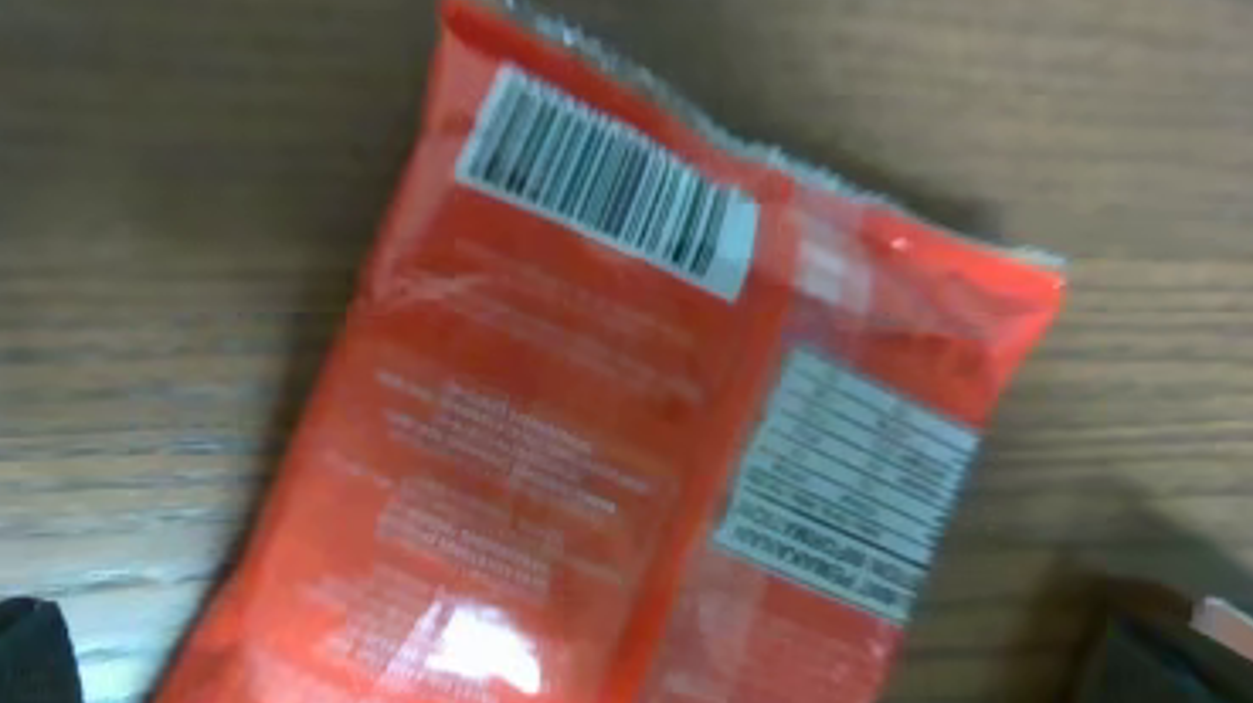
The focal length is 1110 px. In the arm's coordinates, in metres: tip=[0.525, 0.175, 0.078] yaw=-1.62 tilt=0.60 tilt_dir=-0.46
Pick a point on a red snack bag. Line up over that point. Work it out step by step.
Red snack bag: at (538, 657)
Where the gripper would land: (460, 561)
Error right in the picture ≈ 0.011 m
Error up in the picture ≈ -0.012 m
Picture right, in the arm's axes = (cos(yaw), sin(yaw)) = (cos(-1.62), sin(-1.62)) = (-0.049, -0.999)
Picture up, in the arm's axes = (-sin(yaw), cos(yaw)) = (0.999, -0.049)
Move = error right × picture right + error up × picture up = 0.011 × (-0.049, -0.999) + (-0.012) × (0.999, -0.049) = (-0.013, -0.010) m
Goal = tip + move = (0.525, 0.175) + (-0.013, -0.010) = (0.512, 0.165) m
Distance to move = √((-0.013)² + (-0.010)²) = 0.016 m
Lined up already (within 0.02 m)? 0.016 < 0.02, so yes
